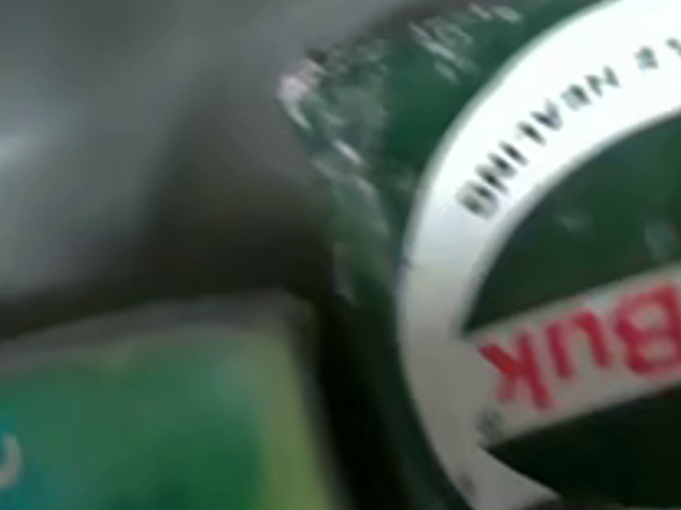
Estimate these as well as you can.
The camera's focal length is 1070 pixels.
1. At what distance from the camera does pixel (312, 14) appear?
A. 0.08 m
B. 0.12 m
B
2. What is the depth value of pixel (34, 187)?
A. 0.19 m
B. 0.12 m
B
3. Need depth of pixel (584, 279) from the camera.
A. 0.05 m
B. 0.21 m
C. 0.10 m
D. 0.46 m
C
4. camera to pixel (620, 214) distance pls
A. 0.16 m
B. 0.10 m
B
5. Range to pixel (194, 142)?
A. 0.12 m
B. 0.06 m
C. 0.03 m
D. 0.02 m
A
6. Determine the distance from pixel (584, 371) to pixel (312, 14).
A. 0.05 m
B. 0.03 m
A
